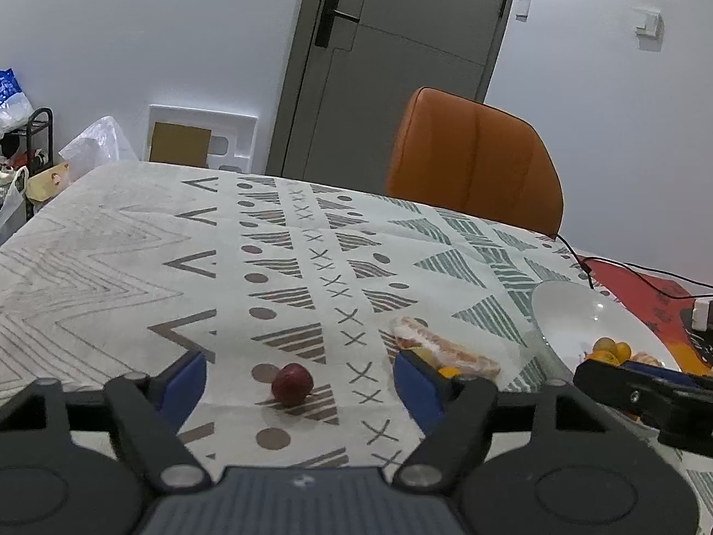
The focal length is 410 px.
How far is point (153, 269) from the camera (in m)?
0.301
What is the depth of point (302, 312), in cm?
29.0
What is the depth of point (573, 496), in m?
0.046
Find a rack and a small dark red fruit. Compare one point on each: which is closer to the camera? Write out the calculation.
Rack: at (34, 125), depth ~ 142.3 cm
Small dark red fruit: at (293, 385), depth ~ 21.8 cm
Comparison: 21.8 < 142.3
Closer to the camera: small dark red fruit
